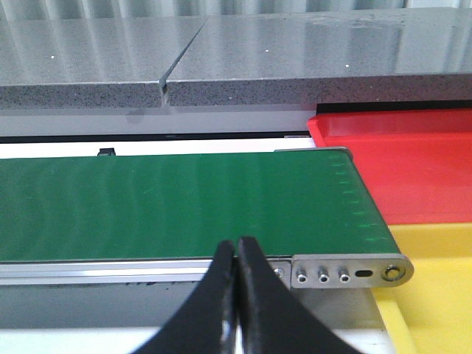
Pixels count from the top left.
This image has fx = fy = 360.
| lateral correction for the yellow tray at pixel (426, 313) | right |
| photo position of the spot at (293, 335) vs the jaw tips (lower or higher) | lower |
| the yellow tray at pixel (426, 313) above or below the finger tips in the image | below |
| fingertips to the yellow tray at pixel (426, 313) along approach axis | 13.1 centimeters |
